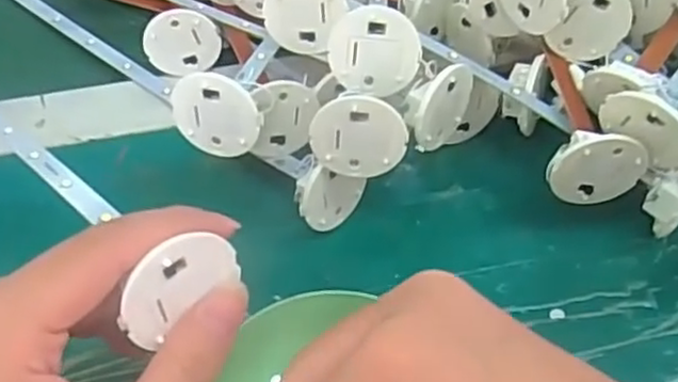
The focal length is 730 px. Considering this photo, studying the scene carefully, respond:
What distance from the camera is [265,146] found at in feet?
1.108

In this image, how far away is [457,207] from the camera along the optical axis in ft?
1.135

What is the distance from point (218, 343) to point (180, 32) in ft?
0.691

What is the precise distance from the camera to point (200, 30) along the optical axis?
0.379 meters

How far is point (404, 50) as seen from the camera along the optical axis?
12.11 inches

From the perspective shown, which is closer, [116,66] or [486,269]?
[486,269]

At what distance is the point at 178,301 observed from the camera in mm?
216

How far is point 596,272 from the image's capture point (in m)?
0.317

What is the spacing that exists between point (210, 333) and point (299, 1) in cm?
17.5

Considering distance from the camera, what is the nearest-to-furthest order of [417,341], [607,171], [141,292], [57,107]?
[417,341]
[141,292]
[607,171]
[57,107]

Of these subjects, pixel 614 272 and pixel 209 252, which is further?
pixel 614 272

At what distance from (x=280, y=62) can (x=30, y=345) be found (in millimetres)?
236

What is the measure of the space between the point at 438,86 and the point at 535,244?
8.5 centimetres

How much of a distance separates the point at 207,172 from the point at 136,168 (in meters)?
0.035

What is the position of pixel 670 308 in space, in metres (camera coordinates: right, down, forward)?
(0.140, 0.050, 0.309)

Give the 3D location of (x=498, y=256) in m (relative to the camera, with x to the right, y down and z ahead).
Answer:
(0.071, 0.029, 0.324)

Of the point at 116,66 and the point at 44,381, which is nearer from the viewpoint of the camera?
the point at 44,381

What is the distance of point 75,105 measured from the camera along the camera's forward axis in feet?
1.262

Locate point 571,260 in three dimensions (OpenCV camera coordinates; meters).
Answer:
(0.102, 0.031, 0.320)

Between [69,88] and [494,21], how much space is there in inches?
8.87

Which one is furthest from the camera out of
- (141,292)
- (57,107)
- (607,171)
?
(57,107)

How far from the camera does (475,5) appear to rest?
0.354 metres

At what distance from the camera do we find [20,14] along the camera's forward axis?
440 mm
